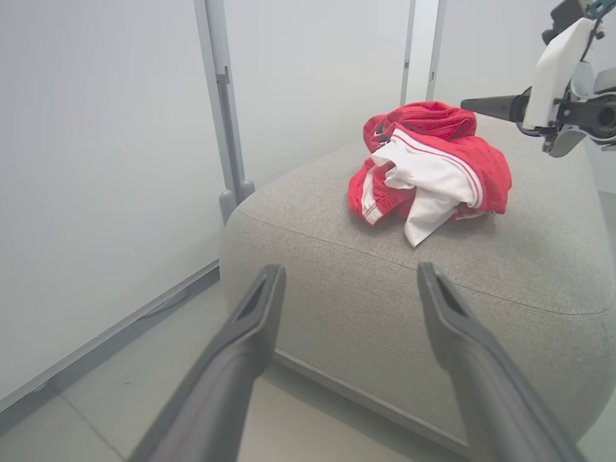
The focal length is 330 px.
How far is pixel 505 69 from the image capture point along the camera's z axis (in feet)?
3.96

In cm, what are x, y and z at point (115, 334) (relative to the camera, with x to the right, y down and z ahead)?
(-42.5, 23.3, 78.1)

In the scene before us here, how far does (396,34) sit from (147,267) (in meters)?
1.26

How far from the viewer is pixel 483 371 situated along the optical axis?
0.195 feet

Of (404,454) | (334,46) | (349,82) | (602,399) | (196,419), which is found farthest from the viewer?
(349,82)

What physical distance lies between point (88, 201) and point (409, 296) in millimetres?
553

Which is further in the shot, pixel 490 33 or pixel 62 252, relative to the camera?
pixel 490 33

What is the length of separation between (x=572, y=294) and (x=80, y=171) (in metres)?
0.72

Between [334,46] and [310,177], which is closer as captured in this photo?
[310,177]

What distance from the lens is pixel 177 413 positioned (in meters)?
0.06

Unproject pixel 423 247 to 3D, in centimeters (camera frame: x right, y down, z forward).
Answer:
(13.8, 2.0, 38.1)

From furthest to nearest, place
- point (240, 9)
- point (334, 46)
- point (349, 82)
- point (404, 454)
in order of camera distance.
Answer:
point (349, 82) > point (334, 46) > point (240, 9) > point (404, 454)

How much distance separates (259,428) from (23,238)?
47.1 centimetres

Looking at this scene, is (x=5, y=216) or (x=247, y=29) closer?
(x=5, y=216)

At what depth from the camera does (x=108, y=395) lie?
642 millimetres

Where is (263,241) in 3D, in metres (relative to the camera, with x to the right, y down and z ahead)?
(-0.061, 0.015, 0.486)

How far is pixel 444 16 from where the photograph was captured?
4.194 ft

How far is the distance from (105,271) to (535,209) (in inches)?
28.98

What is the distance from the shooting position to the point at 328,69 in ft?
3.41

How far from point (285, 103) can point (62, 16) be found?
515 mm

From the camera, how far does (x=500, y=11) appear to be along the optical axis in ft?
3.77

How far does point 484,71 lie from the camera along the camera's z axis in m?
1.26

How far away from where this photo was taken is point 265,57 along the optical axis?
2.748ft
